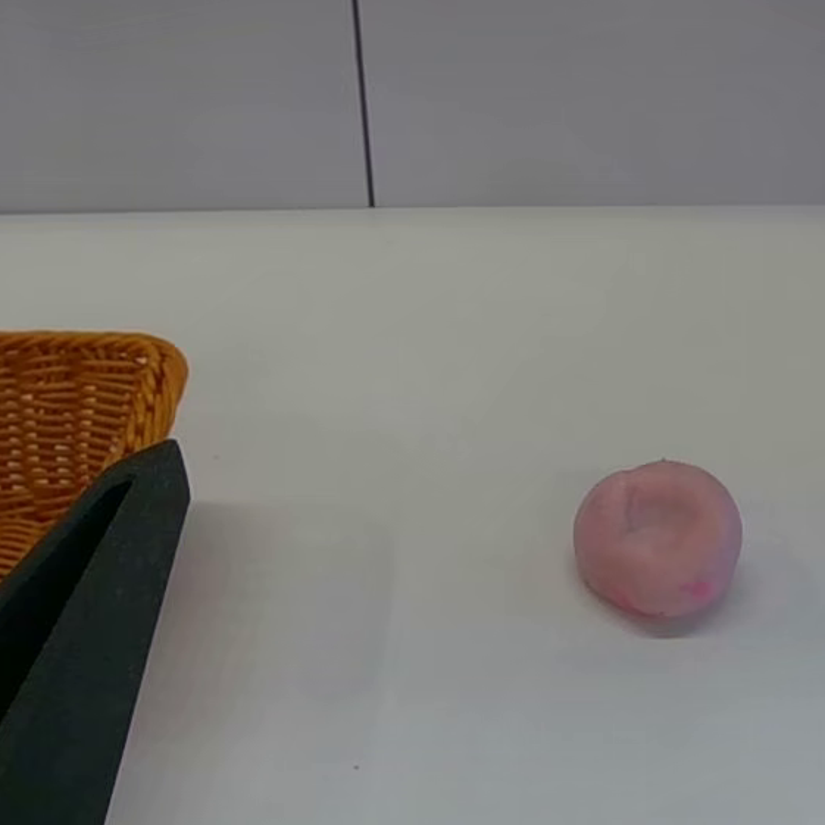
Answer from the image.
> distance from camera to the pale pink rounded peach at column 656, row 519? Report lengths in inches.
Estimated at 13.3in.
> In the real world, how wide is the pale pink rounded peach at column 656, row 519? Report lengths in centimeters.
That'd be about 5.9cm.
